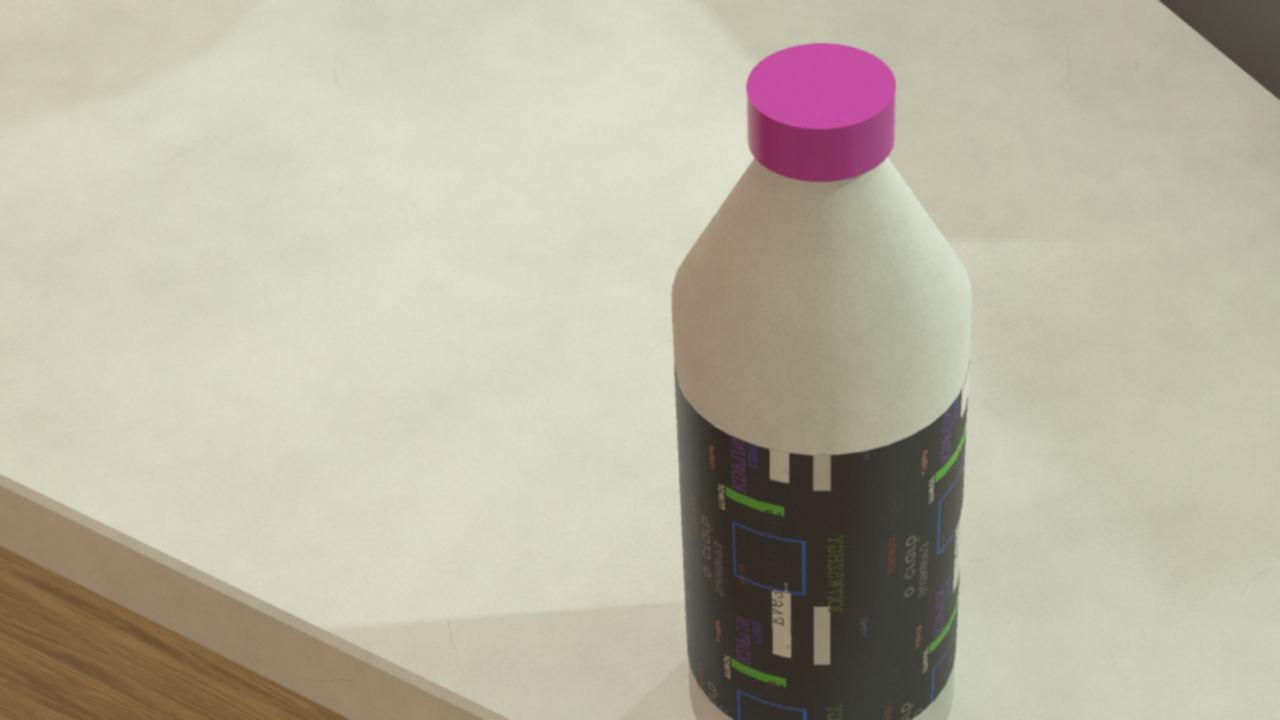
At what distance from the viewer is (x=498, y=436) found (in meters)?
0.732

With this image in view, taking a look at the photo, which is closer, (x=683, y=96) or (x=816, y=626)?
(x=816, y=626)

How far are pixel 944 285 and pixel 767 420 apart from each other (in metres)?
0.046

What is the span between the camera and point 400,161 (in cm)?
82.9

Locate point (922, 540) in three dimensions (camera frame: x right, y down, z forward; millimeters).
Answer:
(62, 39, 593)

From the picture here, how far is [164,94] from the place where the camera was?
2.828 ft

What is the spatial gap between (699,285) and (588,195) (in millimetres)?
248

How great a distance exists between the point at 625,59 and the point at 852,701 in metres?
0.309

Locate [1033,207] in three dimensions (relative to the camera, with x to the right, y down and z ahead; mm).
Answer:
(116, -45, 798)

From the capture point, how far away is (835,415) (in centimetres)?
55.8

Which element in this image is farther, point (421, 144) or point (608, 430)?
point (421, 144)

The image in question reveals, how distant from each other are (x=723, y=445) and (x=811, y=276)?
0.154 ft

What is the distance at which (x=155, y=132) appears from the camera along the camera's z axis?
846 mm

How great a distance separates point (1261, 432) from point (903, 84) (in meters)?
0.185

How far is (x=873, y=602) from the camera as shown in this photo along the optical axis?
596 mm

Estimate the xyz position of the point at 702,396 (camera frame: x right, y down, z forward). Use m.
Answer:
(0.013, 0.008, 0.573)

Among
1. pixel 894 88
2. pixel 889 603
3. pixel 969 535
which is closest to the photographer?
pixel 894 88

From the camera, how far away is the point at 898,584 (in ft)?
1.956

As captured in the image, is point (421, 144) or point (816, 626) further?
point (421, 144)

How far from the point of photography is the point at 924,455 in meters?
0.576

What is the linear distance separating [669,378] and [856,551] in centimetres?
17.1

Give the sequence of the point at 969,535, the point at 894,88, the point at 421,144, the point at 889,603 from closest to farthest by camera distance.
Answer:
1. the point at 894,88
2. the point at 889,603
3. the point at 969,535
4. the point at 421,144

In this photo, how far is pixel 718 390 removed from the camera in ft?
1.858
